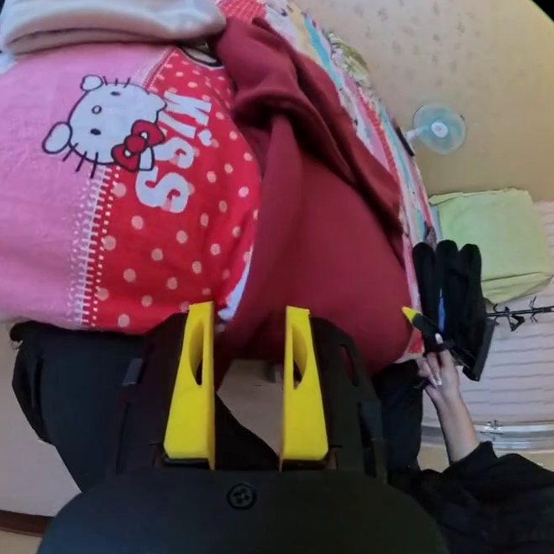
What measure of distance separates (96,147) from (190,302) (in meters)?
0.116

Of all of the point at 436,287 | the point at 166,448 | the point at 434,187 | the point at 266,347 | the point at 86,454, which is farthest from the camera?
the point at 434,187

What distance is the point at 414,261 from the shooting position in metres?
0.667

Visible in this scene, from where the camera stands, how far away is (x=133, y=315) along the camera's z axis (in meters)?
0.123

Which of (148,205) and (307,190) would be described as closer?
(148,205)

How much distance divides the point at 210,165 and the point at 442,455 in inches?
83.07

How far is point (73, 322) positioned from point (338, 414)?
0.144m

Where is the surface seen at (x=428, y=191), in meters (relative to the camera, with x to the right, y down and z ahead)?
(1.581, -0.929, 2.142)

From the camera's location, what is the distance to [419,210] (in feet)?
3.351

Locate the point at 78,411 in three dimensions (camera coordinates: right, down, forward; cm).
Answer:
(-12.6, 8.1, 9.8)

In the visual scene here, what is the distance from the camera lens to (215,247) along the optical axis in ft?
0.517

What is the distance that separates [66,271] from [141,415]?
0.311 feet

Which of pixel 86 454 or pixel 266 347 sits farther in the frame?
pixel 266 347

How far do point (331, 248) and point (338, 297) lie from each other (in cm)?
5.3

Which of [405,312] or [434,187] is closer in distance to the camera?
[405,312]

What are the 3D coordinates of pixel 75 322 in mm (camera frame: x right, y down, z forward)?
(-116, 23, 102)

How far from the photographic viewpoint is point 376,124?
0.848 m

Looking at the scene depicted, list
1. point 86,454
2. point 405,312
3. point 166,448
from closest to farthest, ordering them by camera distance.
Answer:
point 166,448, point 86,454, point 405,312

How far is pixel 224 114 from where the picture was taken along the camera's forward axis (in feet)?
0.591

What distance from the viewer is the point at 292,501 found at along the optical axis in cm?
3.8

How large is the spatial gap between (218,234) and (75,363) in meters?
0.129

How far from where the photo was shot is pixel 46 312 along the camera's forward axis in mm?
90

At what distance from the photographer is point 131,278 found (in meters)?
0.121
